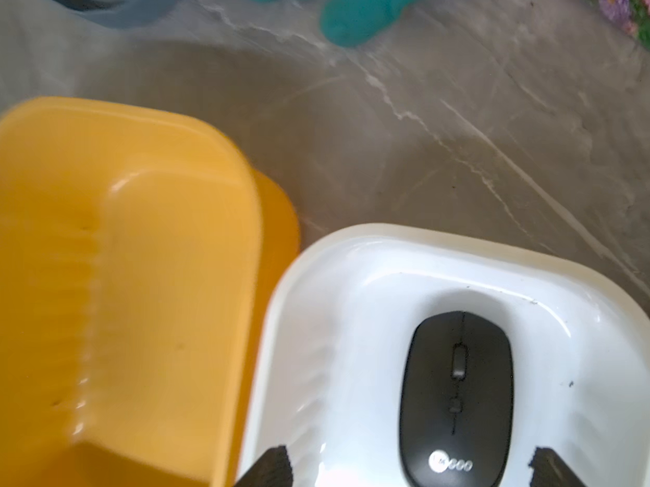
greater camera distance (the spot at pixel 514,486, the spot at pixel 191,182): The spot at pixel 191,182.
the spot at pixel 514,486 → the spot at pixel 320,4 length: 27.7 centimetres.
the spot at pixel 495,112-the spot at pixel 588,403 closer to camera: The spot at pixel 588,403.
distance camera to the spot at pixel 349,179: 20.9 centimetres.
range delta the spot at pixel 320,4 minus the spot at pixel 567,334: 5.9 centimetres.
straight-line distance the spot at pixel 567,334 to the spot at pixel 349,179: 14.4 centimetres.
